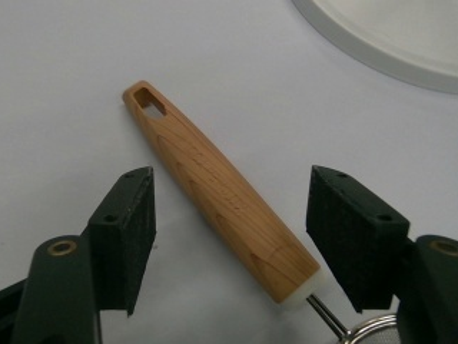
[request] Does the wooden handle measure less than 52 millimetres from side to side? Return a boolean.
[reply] True
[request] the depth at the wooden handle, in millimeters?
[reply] 116 millimetres.
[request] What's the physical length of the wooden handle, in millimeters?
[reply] 113 millimetres.
